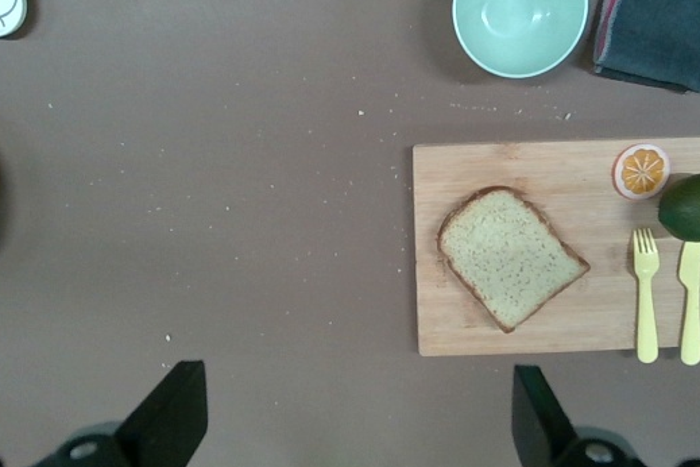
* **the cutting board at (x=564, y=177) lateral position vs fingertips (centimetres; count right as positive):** +18.5
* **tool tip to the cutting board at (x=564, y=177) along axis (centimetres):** 37.7
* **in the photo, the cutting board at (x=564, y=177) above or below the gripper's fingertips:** above
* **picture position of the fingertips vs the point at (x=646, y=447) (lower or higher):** higher
